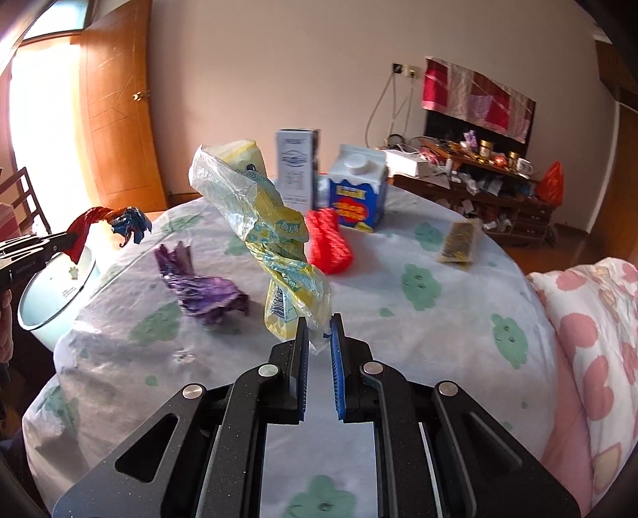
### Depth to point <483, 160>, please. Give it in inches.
Approx. 44.9 in

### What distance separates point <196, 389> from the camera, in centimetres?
Approx. 6.1 cm

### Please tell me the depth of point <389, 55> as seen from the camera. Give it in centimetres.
Approx. 113.1 cm

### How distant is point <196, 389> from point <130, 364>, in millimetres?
Approx. 173 mm

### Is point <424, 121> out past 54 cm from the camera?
Yes

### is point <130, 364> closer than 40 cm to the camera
Yes

